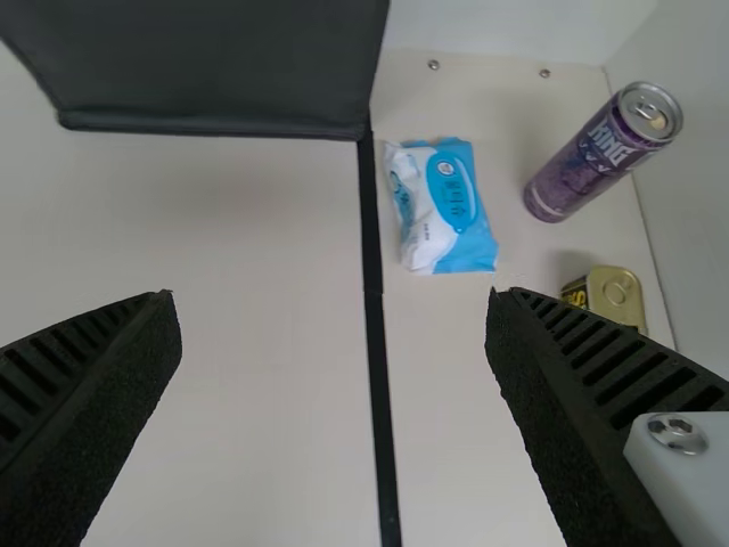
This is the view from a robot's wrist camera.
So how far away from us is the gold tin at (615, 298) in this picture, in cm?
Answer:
That's 40.5 cm.
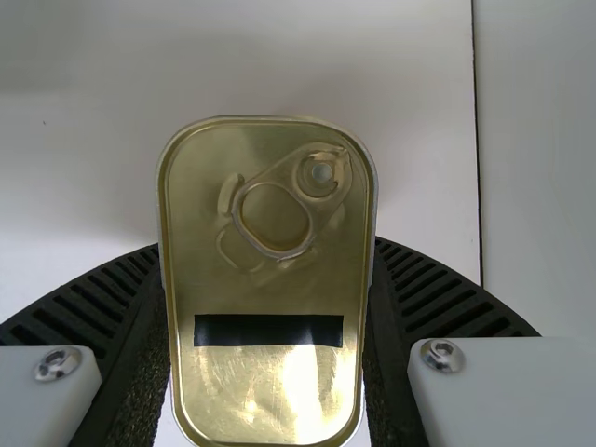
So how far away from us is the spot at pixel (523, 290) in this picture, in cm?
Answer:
That's 16.1 cm.
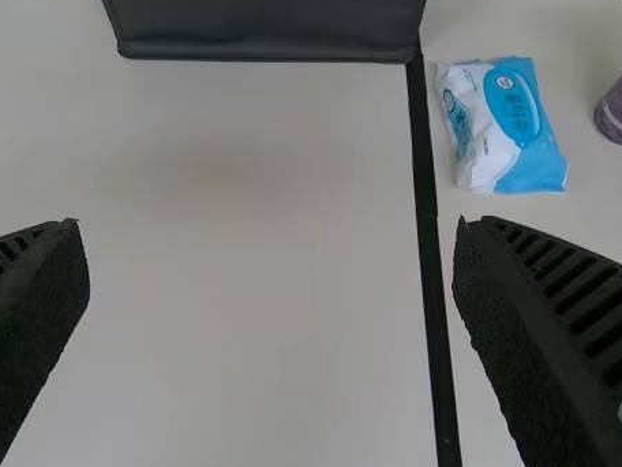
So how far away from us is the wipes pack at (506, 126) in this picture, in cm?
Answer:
That's 44.0 cm.
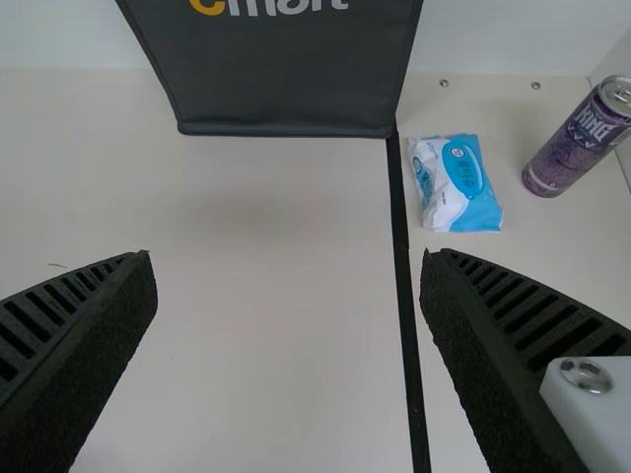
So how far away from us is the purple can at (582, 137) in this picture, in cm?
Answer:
That's 40.5 cm.
